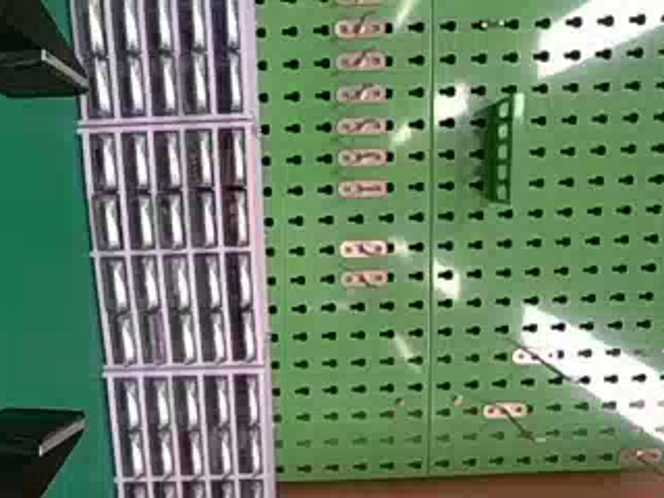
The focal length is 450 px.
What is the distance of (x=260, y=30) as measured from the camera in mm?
702

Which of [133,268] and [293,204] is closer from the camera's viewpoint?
[133,268]

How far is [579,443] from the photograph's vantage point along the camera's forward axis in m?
0.83

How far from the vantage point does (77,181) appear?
546 mm

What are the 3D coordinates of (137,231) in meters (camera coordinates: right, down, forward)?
(-0.257, -0.023, 0.574)

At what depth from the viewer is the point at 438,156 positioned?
2.435ft

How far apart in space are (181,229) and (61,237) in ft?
0.47

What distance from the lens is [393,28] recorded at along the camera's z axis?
71.3 cm

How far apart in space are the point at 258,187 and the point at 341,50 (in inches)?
10.31

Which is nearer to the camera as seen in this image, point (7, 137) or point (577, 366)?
point (7, 137)

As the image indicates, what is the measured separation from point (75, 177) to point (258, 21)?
1.216 ft

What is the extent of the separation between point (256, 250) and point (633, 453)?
30.69 inches

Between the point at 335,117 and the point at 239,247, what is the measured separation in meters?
0.28

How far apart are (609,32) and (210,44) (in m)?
0.62

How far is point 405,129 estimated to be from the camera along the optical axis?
2.403ft

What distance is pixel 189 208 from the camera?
570mm

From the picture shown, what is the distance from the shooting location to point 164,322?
0.59 metres

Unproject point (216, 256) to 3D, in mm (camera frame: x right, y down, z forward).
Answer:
(-154, 10, 585)

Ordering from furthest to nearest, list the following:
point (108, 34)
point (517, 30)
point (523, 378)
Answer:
point (523, 378)
point (517, 30)
point (108, 34)

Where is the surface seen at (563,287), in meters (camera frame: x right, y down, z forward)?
(0.390, 0.065, 0.786)

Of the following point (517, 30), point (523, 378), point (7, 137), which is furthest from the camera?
point (523, 378)

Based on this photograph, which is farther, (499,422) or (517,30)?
(499,422)

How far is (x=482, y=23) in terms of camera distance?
0.73 metres
